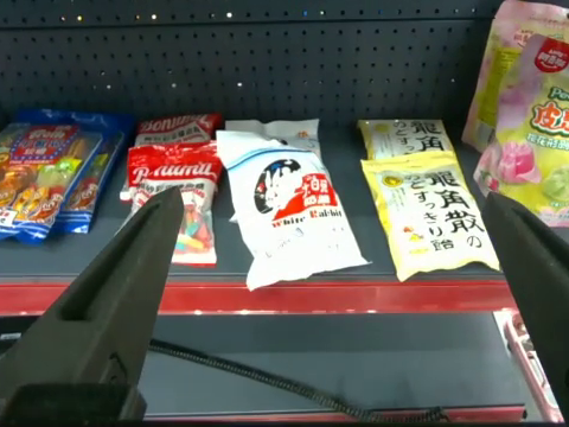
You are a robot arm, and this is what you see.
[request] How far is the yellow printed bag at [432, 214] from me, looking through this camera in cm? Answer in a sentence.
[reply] In camera coordinates, the yellow printed bag at [432, 214] has a depth of 44.4 centimetres.
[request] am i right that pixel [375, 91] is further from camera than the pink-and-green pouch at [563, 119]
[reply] yes
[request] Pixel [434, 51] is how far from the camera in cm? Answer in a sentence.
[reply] Pixel [434, 51] appears at a camera distance of 51.1 centimetres.
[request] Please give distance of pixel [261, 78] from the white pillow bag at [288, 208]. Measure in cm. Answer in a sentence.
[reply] distance from pixel [261, 78] to the white pillow bag at [288, 208] is roughly 21.8 centimetres
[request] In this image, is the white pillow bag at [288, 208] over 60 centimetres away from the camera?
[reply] no
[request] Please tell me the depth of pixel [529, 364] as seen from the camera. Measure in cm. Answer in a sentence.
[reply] Looking through the camera, pixel [529, 364] is about 67.7 centimetres away.
